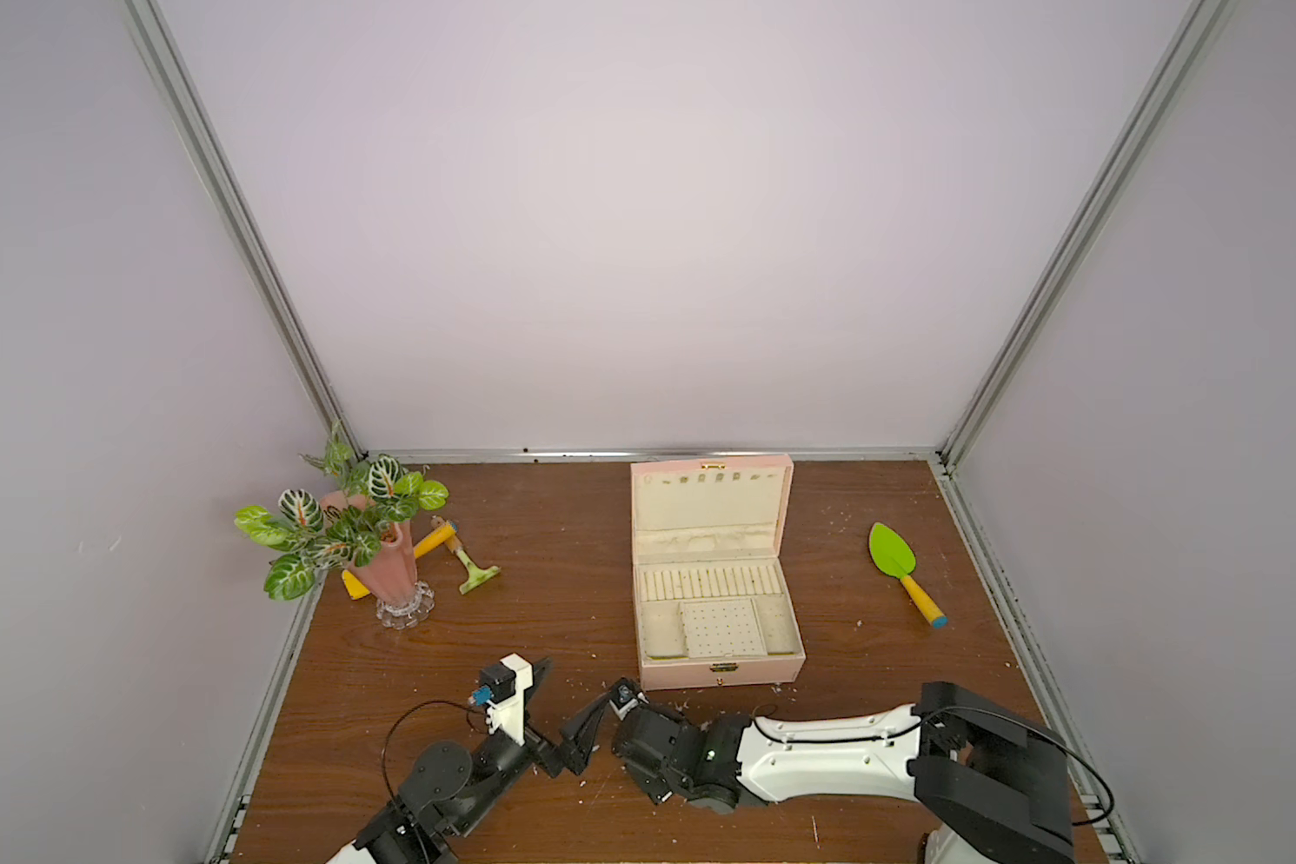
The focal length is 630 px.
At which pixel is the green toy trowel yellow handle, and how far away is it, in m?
(890, 552), 1.091 m
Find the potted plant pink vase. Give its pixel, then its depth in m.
(362, 525), 0.874 m
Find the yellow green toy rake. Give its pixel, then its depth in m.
(476, 575), 1.053 m
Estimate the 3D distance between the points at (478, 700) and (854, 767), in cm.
35.6
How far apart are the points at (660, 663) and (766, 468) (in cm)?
31.3
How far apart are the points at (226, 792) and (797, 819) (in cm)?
79.0
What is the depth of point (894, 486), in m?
1.19
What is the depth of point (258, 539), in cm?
76.7
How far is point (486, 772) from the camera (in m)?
0.67
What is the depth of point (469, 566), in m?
1.07
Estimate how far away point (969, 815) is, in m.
0.44
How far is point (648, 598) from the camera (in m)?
0.95
